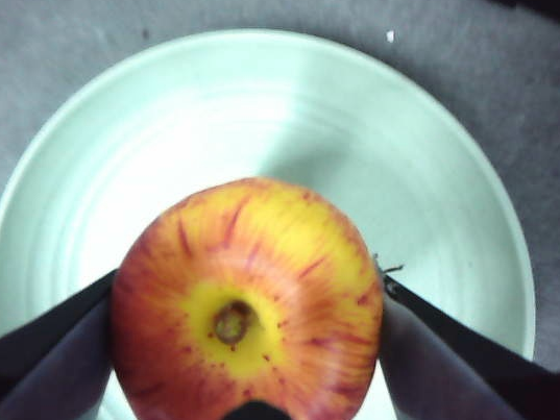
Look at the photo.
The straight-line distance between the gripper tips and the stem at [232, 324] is 31 mm.
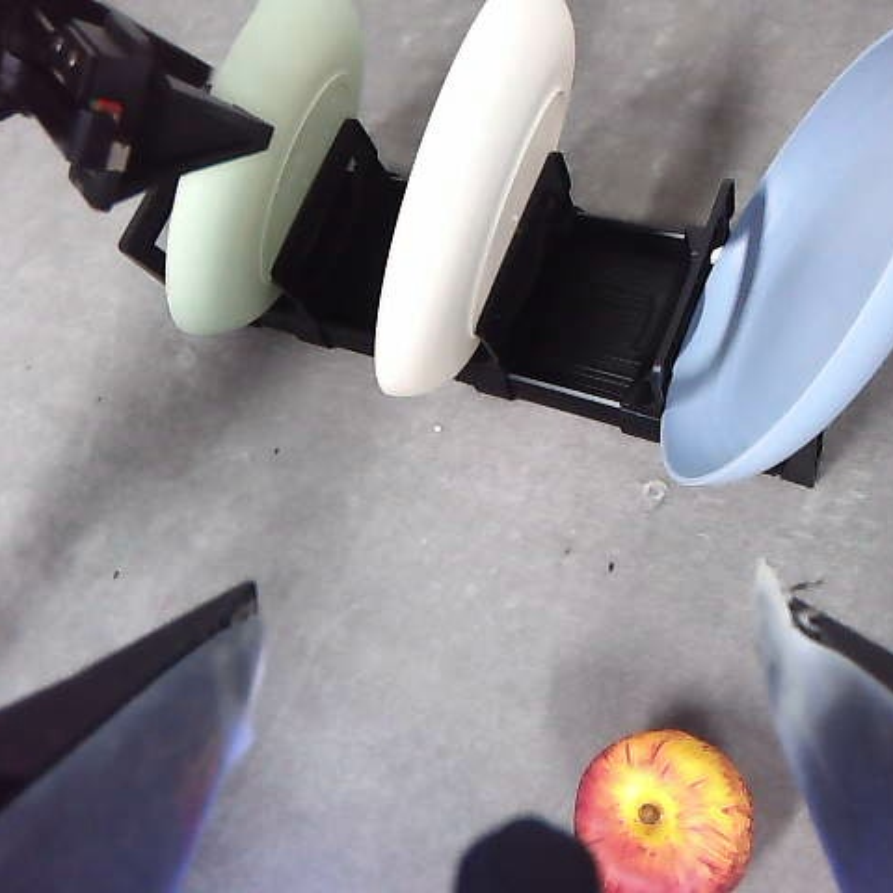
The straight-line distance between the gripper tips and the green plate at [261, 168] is 327 mm.
